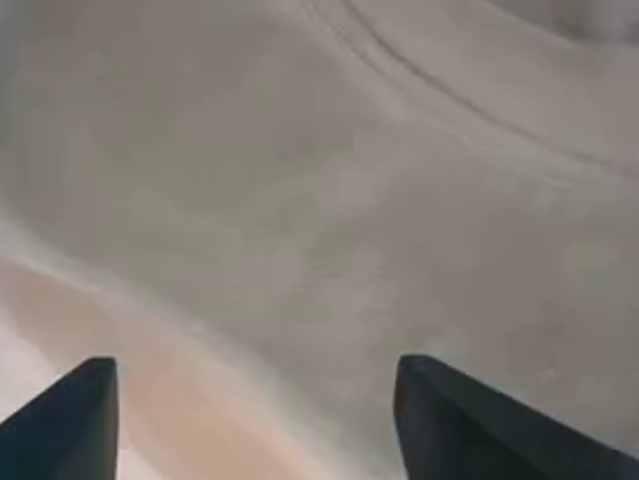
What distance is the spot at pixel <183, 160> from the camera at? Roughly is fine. 18 cm
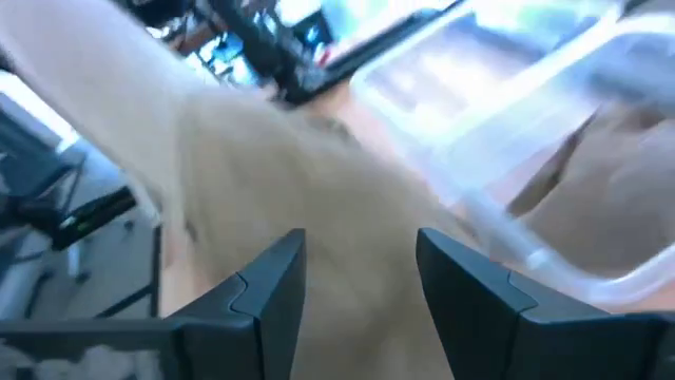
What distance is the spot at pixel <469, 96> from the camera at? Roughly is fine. 56 cm
